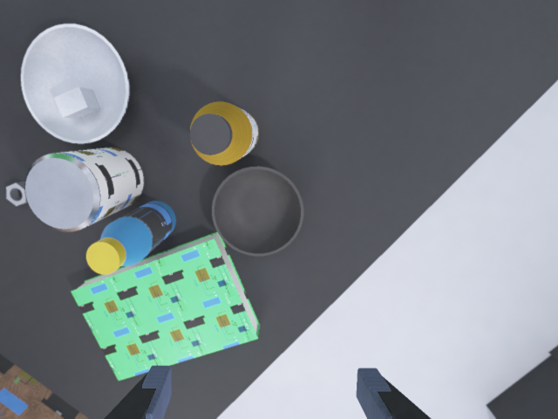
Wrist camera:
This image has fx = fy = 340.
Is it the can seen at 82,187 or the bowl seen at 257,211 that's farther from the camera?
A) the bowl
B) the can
A) the bowl
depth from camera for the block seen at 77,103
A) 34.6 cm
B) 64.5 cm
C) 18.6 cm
A) 34.6 cm
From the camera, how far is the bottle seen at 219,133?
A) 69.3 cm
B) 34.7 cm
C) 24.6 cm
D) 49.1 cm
C) 24.6 cm
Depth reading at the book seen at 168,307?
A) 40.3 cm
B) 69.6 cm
A) 40.3 cm
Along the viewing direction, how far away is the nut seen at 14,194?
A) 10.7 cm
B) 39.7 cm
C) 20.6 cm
B) 39.7 cm
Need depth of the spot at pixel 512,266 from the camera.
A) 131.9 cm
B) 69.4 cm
A) 131.9 cm
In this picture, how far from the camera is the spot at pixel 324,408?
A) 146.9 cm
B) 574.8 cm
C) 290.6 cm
A) 146.9 cm
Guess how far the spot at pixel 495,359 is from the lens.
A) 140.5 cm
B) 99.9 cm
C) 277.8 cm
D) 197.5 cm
A) 140.5 cm
